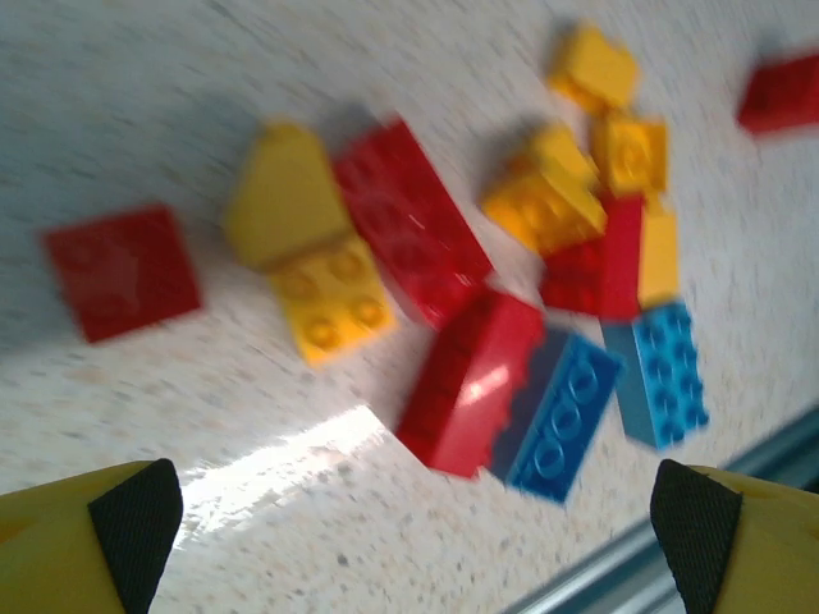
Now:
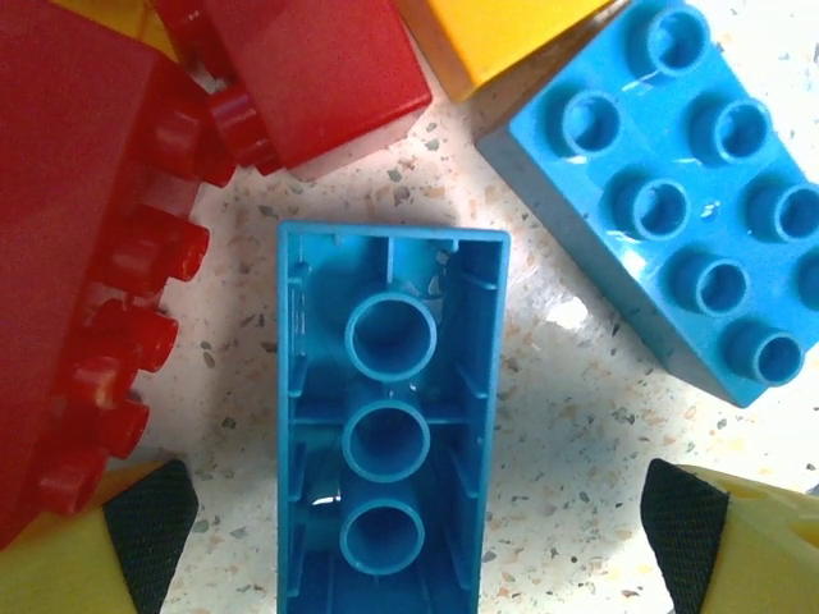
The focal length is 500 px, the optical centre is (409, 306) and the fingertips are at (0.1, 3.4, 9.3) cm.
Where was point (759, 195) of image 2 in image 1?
[686, 380]
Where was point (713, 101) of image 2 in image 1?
[684, 345]
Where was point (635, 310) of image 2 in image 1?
[633, 415]
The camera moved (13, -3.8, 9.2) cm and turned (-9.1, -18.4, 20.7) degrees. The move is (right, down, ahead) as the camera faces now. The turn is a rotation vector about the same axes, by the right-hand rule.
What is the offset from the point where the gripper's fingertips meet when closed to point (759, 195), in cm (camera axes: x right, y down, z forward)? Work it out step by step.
In image 1: (686, 380)
Lens distortion: small
With the camera's turn undone = (686, 380) rotated by (9.1, 18.4, -20.7) degrees = (948, 143)
Parallax in x = 948 − 759 = 189 px
Pixels from centre = 948 − 409 = 539 px
Depth = (focal length × move right − pixels from centre × move ahead) ÷ parallax = (500 × 13 − 539 × 9.2) ÷ 189 = (6500 − 4958.8) ÷ 189 = 1541.2 ÷ 189 = 8.2 cm
Right of the camera = (x − centre x) × depth ÷ focal length = (759 − 409) × 8.2 ÷ 500 = 5.7 cm
Down from the camera = (y − centre y) × depth ÷ focal length = (195 − 306) × 8.2 ÷ 500 = -1.8 cm
Offset = (right, down, depth) − fingertips = (5.7, -1.8, 8.2) − (0.1, 3.4, 9.3) = (5.6, -5.2, -1.1) cm
Between the fingers? no
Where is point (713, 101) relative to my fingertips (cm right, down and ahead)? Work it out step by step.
In image 1: (684, 345)
Lens distortion: small
With the camera's turn undone = (684, 345) rotated by (9.1, 18.4, -20.7) degrees = (932, 100)
Parallax in x = 932 − 713 = 219 px
Pixels from centre = 932 − 409 = 523 px
Depth = (focal length × move right − pixels from centre × move ahead) ÷ parallax = (500 × 13 − 523 × 9.2) ÷ 219 = (6500 − 4811.6) ÷ 219 = 1688.4 ÷ 219 = 7.7 cm
Right of the camera = (x − centre x) × depth ÷ focal length = (713 − 409) × 7.7 ÷ 500 = 4.7 cm
Down from the camera = (y − centre y) × depth ÷ focal length = (101 − 306) × 7.7 ÷ 500 = -3.2 cm
Offset = (right, down, depth) − fingertips = (4.7, -3.2, 7.7) − (0.1, 3.4, 9.3) = (4.6, -6.6, -1.6) cm
Between the fingers? no
